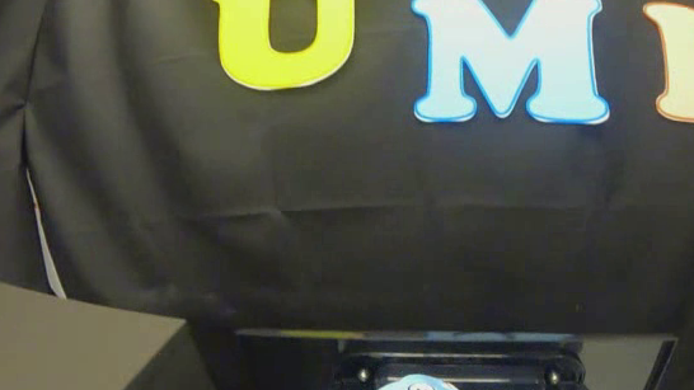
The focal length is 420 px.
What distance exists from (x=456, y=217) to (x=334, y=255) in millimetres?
265

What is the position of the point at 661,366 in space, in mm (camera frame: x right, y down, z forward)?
(243, 149, 230)

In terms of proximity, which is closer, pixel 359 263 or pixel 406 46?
pixel 406 46

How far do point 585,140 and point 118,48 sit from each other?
0.986 meters

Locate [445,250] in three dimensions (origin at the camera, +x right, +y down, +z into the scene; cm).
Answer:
(19.1, 12.4, 78.7)

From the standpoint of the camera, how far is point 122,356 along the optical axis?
0.291m

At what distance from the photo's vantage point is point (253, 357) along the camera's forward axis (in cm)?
31.7

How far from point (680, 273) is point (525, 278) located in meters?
0.359

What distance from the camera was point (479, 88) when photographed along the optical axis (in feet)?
2.318

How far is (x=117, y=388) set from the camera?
0.815 feet

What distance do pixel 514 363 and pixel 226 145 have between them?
73.4 centimetres

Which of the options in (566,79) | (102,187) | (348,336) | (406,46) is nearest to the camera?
(348,336)

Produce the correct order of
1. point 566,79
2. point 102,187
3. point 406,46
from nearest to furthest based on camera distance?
point 566,79 < point 406,46 < point 102,187

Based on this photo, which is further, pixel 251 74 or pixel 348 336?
pixel 251 74

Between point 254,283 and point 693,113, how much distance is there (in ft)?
3.311

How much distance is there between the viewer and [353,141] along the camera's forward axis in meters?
0.793

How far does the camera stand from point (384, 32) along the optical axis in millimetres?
735

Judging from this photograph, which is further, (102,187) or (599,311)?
(102,187)

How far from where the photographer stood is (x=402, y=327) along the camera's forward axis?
849 millimetres

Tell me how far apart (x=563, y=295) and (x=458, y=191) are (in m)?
0.332

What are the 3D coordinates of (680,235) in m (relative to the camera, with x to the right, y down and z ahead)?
(0.667, 0.068, 0.642)

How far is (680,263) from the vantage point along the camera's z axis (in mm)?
652

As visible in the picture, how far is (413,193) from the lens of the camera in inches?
30.79
